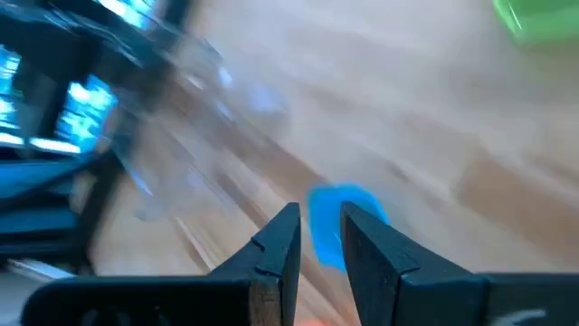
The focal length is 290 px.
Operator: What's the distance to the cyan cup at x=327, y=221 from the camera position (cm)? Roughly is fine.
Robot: 24 cm.
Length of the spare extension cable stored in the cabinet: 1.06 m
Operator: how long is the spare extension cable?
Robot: 1.06 m
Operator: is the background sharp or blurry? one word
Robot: Blurry
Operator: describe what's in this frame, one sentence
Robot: Two black gripper fingers point toward a bright blue object on a wood-grain surface, with a clear, see-through item to the left, something green in the top right corner and dark equipment at the upper left.
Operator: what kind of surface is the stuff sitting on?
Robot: A light wood-grain surface
